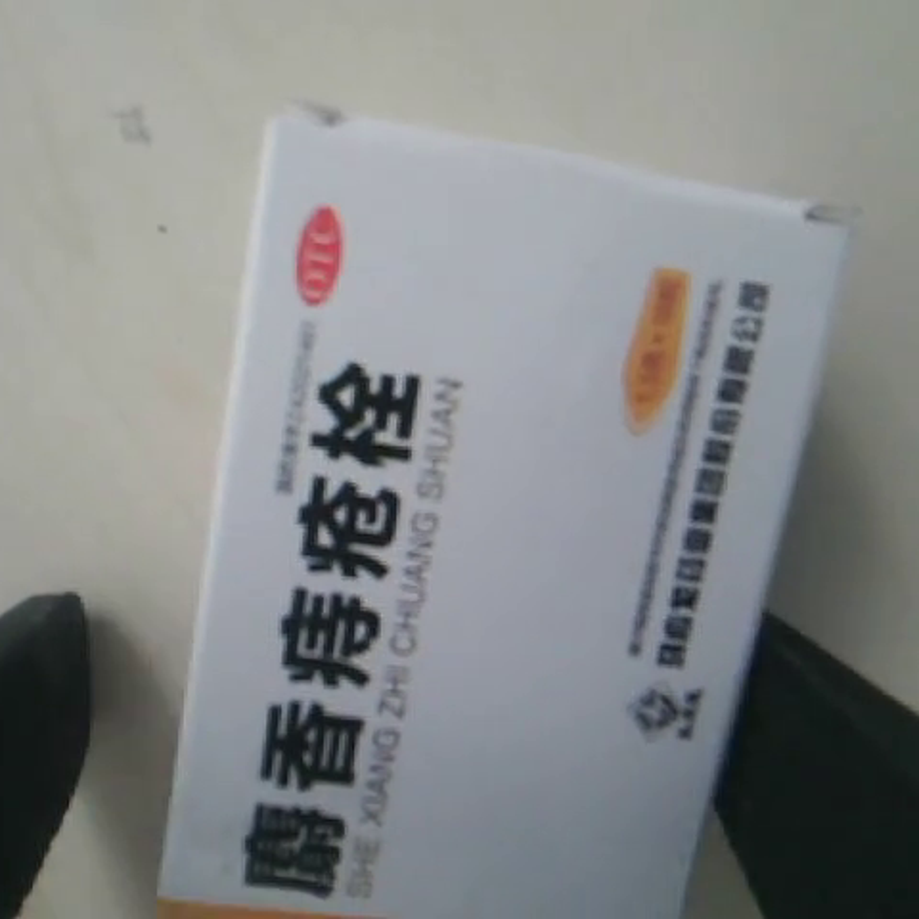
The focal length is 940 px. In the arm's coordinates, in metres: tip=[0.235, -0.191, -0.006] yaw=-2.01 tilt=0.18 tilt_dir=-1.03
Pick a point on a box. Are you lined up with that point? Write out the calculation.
Box: pixel (527, 368)
Going straight down, the gripper lands at: (411, 668)
Gap right in the picture ≈ 0.009 m
Gap up in the picture ≈ 0.042 m
Picture right, in the arm's axes = (cos(yaw), sin(yaw)) = (cos(-2.01), sin(-2.01)) = (-0.425, -0.905)
Picture up, in the arm's axes = (-sin(yaw), cos(yaw)) = (0.905, -0.425)
Move = gap right * picture right + gap up * picture up = 0.009 * (-0.425, -0.905) + 0.042 * (0.905, -0.425) = (0.034, -0.026) m
Goal = tip + move = (0.235, -0.191) + (0.034, -0.026) = (0.269, -0.217) m
Distance to move = sqrt(0.034^2 + (-0.026)^2) = 0.043 m
Lined up (within 0.02 m)? 0.043 >= 0.02, so no
